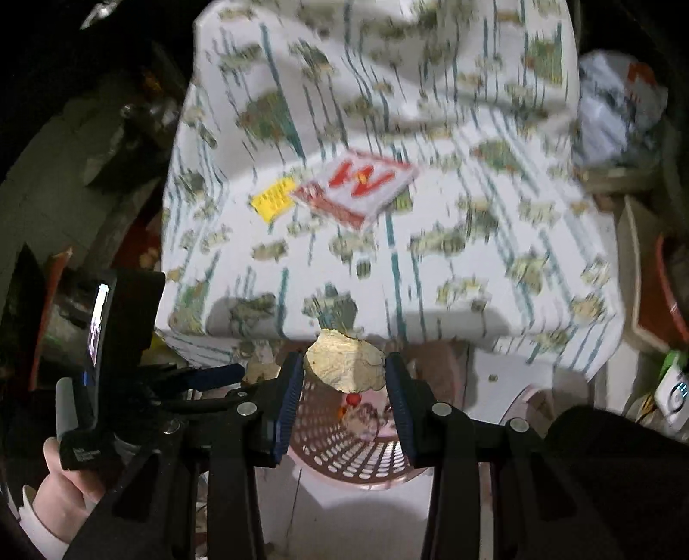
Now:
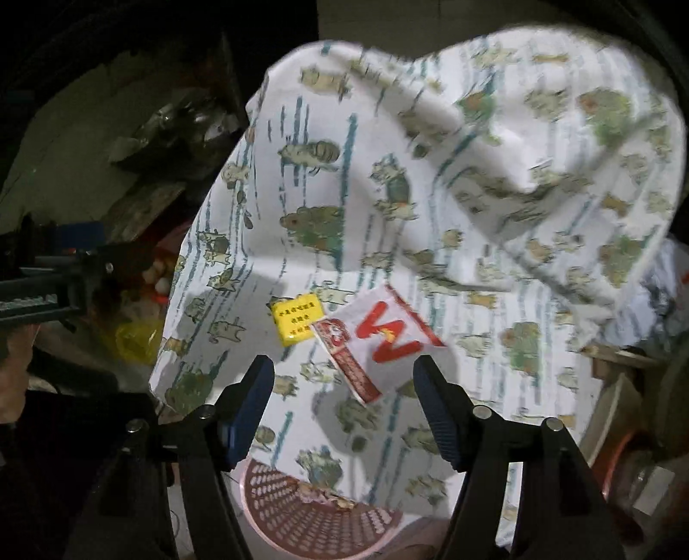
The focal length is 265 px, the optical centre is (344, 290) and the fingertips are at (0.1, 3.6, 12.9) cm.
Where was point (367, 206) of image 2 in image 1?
[298, 80]
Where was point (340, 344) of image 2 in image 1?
[318, 197]
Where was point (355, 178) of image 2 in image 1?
[279, 61]
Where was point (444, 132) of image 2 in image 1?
[331, 9]
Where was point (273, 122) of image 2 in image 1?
[209, 49]
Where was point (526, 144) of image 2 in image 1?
out of view
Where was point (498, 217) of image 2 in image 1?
[417, 65]
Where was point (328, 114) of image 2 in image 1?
[246, 32]
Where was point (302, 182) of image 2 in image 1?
[243, 82]
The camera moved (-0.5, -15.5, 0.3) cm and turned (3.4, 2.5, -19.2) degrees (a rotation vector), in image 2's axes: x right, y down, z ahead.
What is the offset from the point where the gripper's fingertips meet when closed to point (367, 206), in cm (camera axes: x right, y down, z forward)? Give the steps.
Same point in image 1: (298, 80)
Lens distortion: too large to triangulate
Depth ≈ 24.0 cm
Right of the camera ≈ 2.2 cm
Down from the camera ≈ -7.8 cm
Offset = (right, down, depth) − fingertips = (2.2, -7.8, 24.0) − (0.1, 3.6, 12.9) = (2.1, -11.4, 11.1) cm
If I closed now, would that point be between the fingertips? no
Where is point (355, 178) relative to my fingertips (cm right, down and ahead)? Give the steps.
Same point in image 1: (279, 61)
Lens distortion: too large to triangulate
Depth ≈ 21.2 cm
Right of the camera ≈ 0.9 cm
Down from the camera ≈ -9.5 cm
Offset = (right, down, depth) − fingertips = (0.9, -9.5, 21.2) − (0.1, 3.6, 12.9) = (0.8, -13.1, 8.3) cm
If I closed now, would that point be between the fingertips? no
